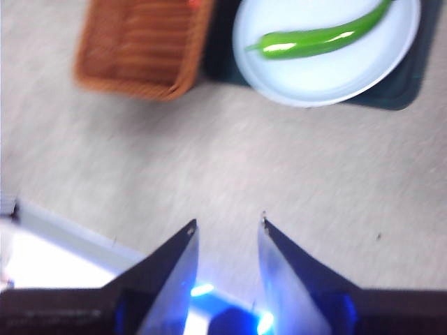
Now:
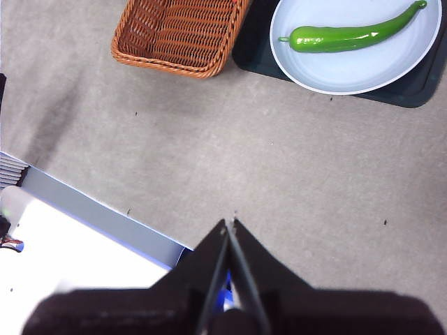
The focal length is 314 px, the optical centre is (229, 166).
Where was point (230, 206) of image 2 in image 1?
[216, 231]
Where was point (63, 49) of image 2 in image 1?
[29, 76]
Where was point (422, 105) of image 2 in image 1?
[407, 106]
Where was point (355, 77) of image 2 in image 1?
[332, 82]
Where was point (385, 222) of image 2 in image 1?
[378, 237]
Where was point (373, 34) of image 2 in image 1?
[346, 34]
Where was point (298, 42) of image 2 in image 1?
[267, 50]
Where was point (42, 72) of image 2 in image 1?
[11, 102]
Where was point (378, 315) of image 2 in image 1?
on the gripper
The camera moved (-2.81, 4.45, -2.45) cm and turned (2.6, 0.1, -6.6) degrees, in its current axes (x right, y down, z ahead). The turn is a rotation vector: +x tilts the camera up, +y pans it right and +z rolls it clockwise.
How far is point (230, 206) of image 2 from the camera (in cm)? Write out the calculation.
Same point in image 1: (216, 231)
Lens distortion: small
Corrected for the turn = (216, 231) rotated by (-2.6, -0.1, 6.6) degrees = (207, 244)
Parallax in y = 244 - 206 = 38 px
Pixels from centre = 244 - 166 = 78 px
Depth = (focal length * move down - pixels from centre * move ahead) / parallax = (314 * 4.45 - 78 * (-2.45)) / 38 = (1397.3 - (-191.1)) / 38 = 1588.4 / 38 = 41.8 cm
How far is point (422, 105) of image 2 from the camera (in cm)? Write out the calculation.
Same point in image 1: (407, 106)
Lens distortion: small
Corrected for the turn = (407, 106) rotated by (-2.6, -0.1, 6.6) degrees = (410, 141)
Parallax in y = 141 - 105 = 36 px
Pixels from centre = 141 - 166 = -25 px
Depth = (focal length * move down - pixels from centre * move ahead) / parallax = (314 * 4.45 - (-25) * (-2.45)) / 36 = (1397.3 - 61.25) / 36 = 1336.05 / 36 = 37.1 cm
